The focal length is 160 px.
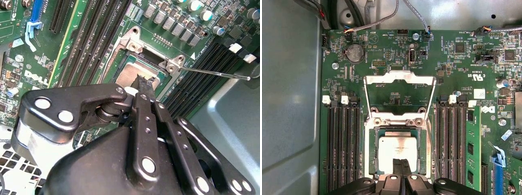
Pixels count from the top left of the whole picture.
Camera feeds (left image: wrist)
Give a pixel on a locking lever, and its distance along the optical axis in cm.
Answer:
(215,72), 12.7 cm

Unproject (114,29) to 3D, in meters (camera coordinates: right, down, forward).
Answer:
(-0.014, -0.064, 0.153)

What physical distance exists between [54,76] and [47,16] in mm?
56

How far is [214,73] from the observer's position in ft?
0.417

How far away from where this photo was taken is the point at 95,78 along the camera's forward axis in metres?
0.179

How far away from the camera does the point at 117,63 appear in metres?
0.172

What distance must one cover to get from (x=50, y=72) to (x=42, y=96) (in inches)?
4.70

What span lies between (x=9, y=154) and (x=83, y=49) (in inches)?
8.59

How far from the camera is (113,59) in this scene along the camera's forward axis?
169 millimetres

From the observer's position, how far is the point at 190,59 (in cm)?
17.0

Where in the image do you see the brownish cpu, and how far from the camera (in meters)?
(131, 73), 0.170 meters

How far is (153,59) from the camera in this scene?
0.169m

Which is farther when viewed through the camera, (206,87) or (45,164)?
(206,87)

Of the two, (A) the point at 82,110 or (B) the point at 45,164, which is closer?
(B) the point at 45,164

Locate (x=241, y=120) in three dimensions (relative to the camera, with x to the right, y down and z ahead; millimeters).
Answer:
(110, 23, 156)

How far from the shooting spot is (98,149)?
65 mm

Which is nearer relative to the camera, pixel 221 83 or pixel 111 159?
pixel 111 159

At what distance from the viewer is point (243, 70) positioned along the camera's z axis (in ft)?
0.575
